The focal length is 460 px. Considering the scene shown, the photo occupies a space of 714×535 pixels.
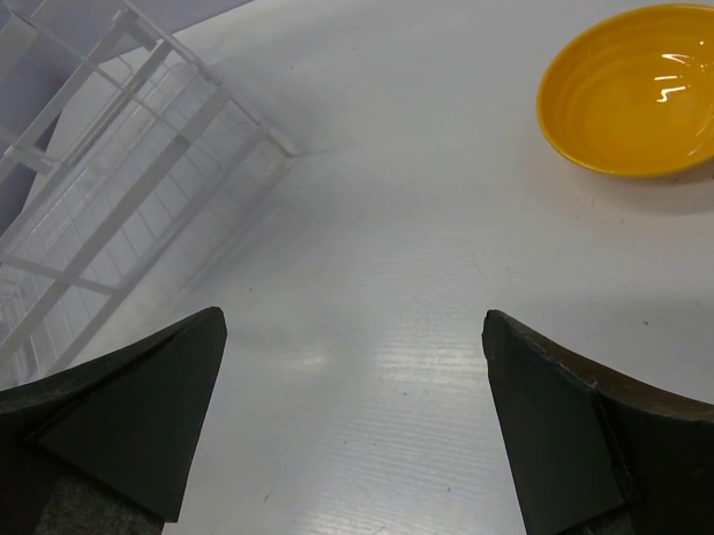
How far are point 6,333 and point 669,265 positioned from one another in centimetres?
71.3

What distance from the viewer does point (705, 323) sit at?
0.263 meters

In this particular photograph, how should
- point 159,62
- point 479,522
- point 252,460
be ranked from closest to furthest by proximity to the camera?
point 479,522
point 252,460
point 159,62

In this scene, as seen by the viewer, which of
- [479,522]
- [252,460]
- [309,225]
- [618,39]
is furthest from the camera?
[309,225]

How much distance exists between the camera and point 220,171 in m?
0.512

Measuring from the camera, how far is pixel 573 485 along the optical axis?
3.23 inches

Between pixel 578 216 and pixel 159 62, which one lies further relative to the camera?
pixel 159 62

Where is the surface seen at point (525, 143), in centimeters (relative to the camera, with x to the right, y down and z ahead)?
(13.5, -9.9, 35.8)

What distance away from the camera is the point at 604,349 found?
283mm

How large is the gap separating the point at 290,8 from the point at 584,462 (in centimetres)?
62.6

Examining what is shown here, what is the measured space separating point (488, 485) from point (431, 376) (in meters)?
0.079

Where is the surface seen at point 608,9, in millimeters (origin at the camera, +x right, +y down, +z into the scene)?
(208, -213, 365)

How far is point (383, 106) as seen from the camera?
1.447 feet

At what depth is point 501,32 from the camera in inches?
15.99

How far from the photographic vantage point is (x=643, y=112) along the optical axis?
12.01 inches

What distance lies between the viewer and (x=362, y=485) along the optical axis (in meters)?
0.325

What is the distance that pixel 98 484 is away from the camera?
0.274ft

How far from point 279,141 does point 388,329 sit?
254 millimetres

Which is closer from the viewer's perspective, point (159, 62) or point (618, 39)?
point (618, 39)

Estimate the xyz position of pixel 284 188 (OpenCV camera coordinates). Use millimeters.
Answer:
(-74, -81, 465)

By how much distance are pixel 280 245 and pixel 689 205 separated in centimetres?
32.8

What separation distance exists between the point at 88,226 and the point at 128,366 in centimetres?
60.6

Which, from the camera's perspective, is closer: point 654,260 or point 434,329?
point 654,260
